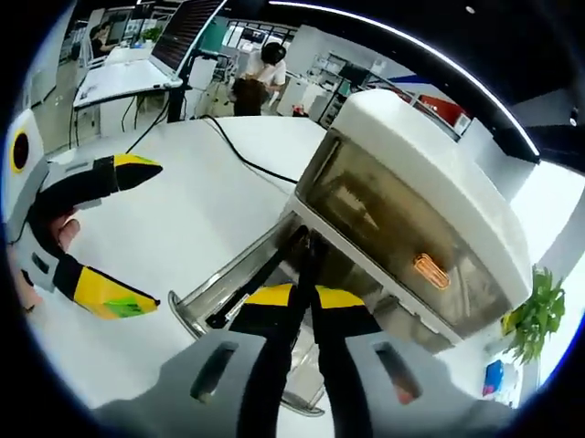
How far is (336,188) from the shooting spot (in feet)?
0.43

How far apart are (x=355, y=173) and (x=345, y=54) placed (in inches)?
226.55

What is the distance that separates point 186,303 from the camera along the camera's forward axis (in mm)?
108

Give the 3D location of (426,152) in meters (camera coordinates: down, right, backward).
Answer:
(-0.028, 0.069, -0.087)

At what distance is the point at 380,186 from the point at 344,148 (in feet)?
0.11

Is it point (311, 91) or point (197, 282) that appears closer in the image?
point (197, 282)

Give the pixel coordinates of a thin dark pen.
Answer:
[265, 272]

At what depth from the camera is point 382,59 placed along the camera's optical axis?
366.8 cm

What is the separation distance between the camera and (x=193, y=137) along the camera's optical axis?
39.0 cm

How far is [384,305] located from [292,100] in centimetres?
341.3

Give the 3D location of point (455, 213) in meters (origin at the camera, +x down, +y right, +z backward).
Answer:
(0.006, 0.090, -0.086)

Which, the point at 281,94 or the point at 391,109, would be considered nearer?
the point at 391,109

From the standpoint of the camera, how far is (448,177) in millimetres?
83

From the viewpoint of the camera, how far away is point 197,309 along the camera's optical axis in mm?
113

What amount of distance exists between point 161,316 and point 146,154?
304 mm

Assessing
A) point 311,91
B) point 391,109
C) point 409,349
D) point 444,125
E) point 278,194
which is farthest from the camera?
point 444,125

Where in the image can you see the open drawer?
[239,278]

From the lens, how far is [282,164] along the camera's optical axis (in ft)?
1.55

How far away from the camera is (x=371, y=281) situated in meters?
0.14
